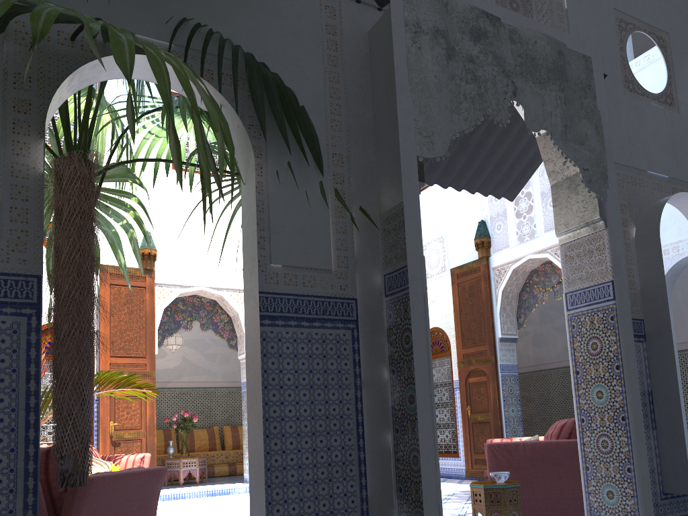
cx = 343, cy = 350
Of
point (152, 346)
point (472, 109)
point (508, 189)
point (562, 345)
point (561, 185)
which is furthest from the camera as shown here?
point (562, 345)

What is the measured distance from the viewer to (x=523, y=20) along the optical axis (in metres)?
2.64

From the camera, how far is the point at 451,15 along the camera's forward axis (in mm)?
2417

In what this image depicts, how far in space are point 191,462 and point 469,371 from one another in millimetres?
3555

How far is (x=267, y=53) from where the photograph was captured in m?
2.29

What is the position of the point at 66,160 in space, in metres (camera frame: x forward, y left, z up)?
(2.23, 1.05, 0.72)

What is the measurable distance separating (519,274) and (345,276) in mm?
4617

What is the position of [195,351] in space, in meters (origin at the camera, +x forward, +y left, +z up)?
(9.03, 2.27, -0.01)

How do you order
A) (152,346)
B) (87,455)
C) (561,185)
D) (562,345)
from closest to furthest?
(87,455), (561,185), (152,346), (562,345)

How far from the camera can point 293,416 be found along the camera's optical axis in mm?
2143

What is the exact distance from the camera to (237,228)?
7142 millimetres

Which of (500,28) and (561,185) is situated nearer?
(500,28)

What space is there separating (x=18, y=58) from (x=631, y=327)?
104 inches

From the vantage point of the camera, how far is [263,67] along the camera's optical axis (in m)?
2.24

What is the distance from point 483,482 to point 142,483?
194 cm

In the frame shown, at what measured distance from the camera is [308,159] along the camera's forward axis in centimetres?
232

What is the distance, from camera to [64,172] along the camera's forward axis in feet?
7.23

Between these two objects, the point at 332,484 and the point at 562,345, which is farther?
the point at 562,345

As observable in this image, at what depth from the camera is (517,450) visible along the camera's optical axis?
12.4ft

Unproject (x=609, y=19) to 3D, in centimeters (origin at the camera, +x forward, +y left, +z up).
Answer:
(346, -156, 195)

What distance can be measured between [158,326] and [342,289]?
497 centimetres

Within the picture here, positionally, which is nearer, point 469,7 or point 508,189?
point 469,7

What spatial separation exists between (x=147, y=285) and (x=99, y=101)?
13.8 feet
